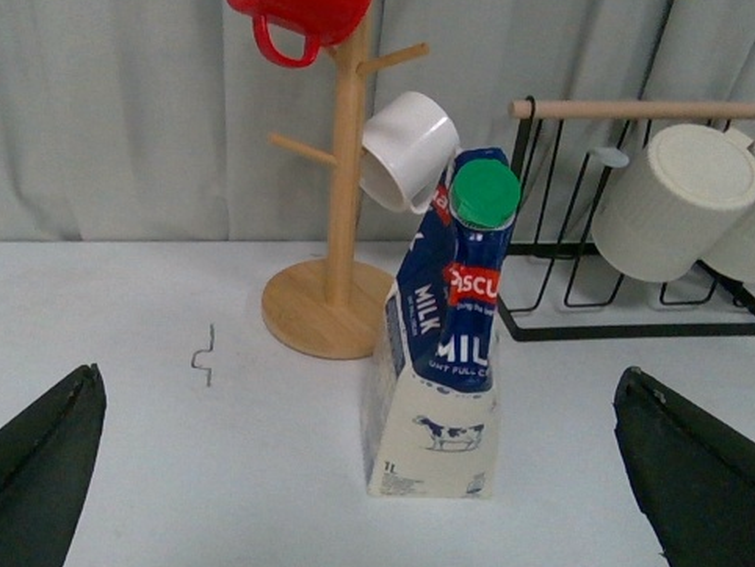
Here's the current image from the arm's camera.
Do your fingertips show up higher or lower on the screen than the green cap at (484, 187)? lower
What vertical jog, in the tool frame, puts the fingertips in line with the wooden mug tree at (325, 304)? down: 23.5 cm
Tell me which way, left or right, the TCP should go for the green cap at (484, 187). right
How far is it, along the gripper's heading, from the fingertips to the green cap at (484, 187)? about 17.4 cm
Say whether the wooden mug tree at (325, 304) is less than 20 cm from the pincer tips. nope
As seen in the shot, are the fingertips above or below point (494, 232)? below
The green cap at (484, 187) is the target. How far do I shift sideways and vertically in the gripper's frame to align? right: 7.7 cm, down: 4.9 cm
